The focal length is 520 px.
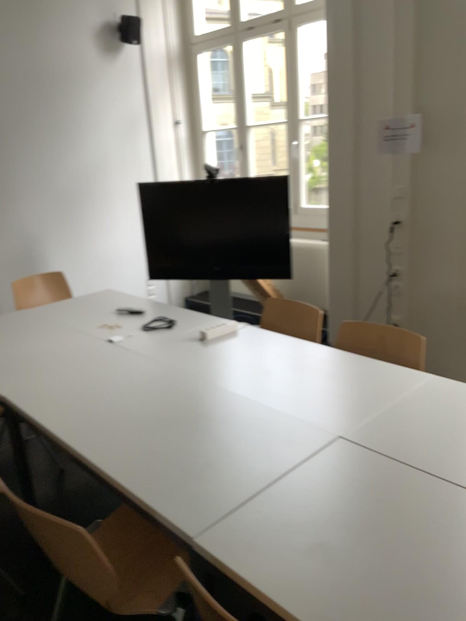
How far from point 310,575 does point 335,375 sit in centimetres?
103

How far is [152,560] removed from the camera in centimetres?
160

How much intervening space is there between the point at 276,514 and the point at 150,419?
0.65 meters

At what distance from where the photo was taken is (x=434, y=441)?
5.10ft

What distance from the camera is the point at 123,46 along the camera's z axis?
188 inches

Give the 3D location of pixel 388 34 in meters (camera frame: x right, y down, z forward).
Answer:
(0.95, -1.64, 3.18)

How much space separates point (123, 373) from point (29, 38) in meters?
3.34

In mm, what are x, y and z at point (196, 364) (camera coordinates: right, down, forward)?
(-153, 260, 2256)

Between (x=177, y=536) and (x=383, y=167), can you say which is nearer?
(x=177, y=536)

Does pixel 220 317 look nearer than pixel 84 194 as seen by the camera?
Yes

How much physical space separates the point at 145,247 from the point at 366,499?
3.54m

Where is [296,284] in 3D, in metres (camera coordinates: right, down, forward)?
(0.59, -0.18, 4.78)

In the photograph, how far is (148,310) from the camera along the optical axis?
3098mm

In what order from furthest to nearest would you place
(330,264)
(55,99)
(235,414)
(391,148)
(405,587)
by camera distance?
1. (55,99)
2. (330,264)
3. (391,148)
4. (235,414)
5. (405,587)

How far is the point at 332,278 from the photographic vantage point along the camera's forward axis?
3900mm

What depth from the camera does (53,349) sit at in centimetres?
255

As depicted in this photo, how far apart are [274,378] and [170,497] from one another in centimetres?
79

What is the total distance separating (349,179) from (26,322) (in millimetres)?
2315

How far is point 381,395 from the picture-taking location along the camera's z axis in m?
1.87

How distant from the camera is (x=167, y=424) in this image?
1760 millimetres

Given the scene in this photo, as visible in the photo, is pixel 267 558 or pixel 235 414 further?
pixel 235 414

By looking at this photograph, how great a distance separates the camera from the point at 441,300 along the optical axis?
3369 millimetres

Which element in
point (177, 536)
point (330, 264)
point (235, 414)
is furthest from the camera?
point (330, 264)
